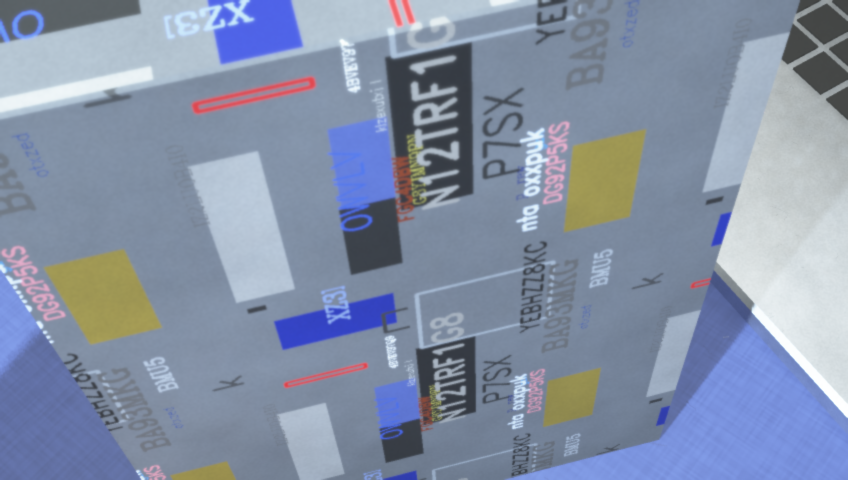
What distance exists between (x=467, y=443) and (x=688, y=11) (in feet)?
0.575

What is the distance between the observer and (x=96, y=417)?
39.8cm

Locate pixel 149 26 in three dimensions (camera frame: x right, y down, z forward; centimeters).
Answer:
(-4.7, -3.7, 19.6)

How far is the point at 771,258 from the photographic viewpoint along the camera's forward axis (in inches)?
16.03

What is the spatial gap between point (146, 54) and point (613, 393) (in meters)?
0.197

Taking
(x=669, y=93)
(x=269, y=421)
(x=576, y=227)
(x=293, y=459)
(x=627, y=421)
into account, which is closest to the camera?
(x=669, y=93)

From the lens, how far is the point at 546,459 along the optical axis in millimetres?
372

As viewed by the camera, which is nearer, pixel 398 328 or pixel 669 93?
pixel 669 93

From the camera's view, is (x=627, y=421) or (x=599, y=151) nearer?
(x=599, y=151)

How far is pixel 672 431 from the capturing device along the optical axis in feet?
1.265

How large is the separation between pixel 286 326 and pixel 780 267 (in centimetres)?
21.2

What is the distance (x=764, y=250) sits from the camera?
40.9cm

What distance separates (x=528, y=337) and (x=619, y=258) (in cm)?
3.6

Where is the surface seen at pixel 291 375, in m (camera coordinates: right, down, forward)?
(-0.033, 0.034, 0.283)

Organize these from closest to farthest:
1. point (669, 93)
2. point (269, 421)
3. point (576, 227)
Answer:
point (669, 93) → point (576, 227) → point (269, 421)

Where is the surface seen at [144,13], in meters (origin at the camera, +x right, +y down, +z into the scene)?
(-0.048, -0.039, 0.198)

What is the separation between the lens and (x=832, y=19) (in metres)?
0.467

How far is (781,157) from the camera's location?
1.415 ft

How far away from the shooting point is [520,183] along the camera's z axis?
239 mm

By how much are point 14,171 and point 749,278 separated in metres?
0.278

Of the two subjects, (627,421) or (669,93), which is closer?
(669,93)

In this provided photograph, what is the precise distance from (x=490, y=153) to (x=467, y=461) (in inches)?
6.11

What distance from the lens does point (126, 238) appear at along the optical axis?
0.726 ft
